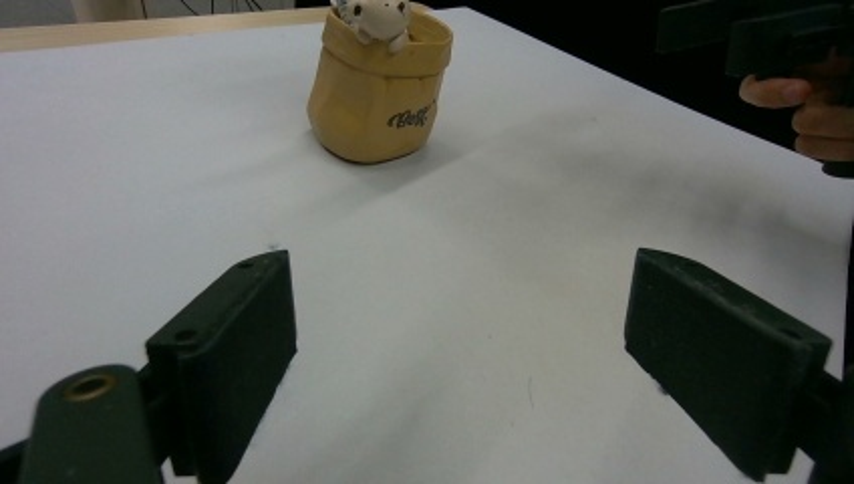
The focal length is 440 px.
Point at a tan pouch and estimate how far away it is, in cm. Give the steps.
Location: (375, 89)
Edges: (317, 72), (437, 97)
Apparent size = sqrt((437 - 317)^2 + (97 - 72)^2) = 123 px
True size ≈ 7.4 cm
Depth = focal length * true size / apparent size = 440 * 7.4 / 123 = 26.5 cm
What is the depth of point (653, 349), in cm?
8.7
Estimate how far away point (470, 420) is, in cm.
16.8
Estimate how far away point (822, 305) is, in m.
0.274
